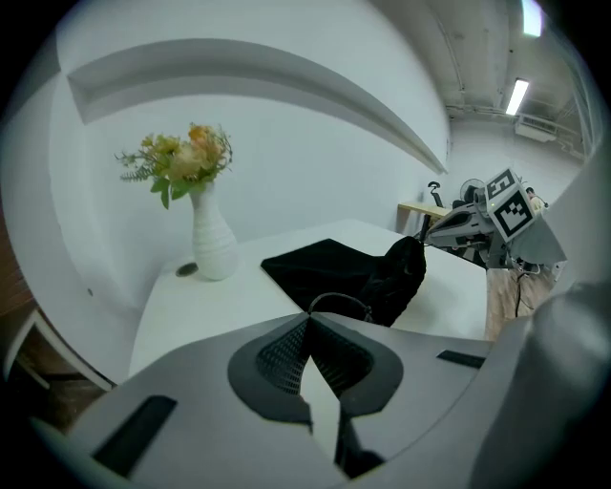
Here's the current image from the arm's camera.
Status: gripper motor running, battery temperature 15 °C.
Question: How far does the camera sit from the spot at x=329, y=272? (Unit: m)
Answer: 0.317

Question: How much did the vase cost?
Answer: Can't tell from the photo.

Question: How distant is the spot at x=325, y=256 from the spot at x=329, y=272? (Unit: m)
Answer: 0.078

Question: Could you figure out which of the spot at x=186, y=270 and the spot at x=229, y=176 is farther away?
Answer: spot at x=229, y=176

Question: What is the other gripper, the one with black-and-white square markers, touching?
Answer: It appears to be touching the black cloth item.

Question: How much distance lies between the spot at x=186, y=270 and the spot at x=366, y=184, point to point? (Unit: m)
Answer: 1.175

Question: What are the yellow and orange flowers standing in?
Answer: The flowers are in a white vase.

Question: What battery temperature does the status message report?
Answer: The reported battery temperature is 15 °C.

